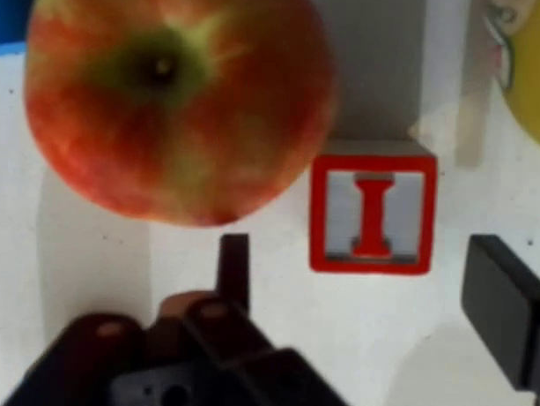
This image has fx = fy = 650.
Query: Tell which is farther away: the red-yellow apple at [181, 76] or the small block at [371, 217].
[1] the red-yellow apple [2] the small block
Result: [2] the small block
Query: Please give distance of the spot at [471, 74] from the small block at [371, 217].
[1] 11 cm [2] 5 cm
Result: [2] 5 cm
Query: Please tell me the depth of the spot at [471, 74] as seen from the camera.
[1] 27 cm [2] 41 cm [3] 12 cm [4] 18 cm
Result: [4] 18 cm
